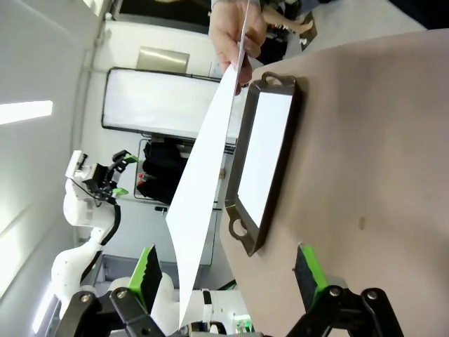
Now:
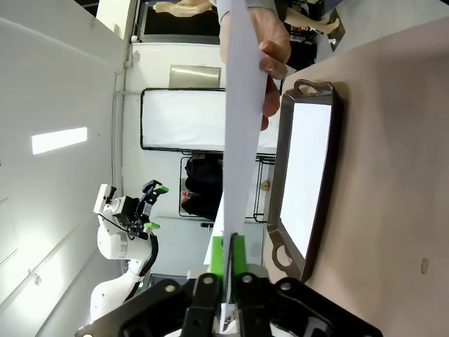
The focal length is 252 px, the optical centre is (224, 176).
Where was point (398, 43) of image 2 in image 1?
[355, 50]
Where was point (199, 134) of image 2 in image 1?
[160, 117]
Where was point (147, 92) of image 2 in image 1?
[114, 71]
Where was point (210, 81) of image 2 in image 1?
[177, 66]
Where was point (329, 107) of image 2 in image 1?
[290, 97]
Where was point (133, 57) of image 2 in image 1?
[105, 35]
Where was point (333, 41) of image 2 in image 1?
[304, 41]
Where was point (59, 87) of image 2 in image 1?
[31, 58]
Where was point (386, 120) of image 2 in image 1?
[337, 110]
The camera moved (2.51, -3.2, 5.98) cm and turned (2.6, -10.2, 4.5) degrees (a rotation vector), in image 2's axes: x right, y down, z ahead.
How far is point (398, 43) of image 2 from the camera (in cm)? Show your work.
Match in image 1: (355, 50)
Lens distortion: too large to triangulate
Depth by eye ≈ 21.4 cm
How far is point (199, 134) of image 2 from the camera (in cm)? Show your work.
Match in image 1: (160, 117)
Lens distortion: small
With the camera's turn undone = (160, 117) rotated by (-2.6, 10.2, -4.5) degrees = (203, 134)
Parallax in x = 203 - 199 = 4 px, too small to triangulate
Depth by eye ≈ 401.4 cm
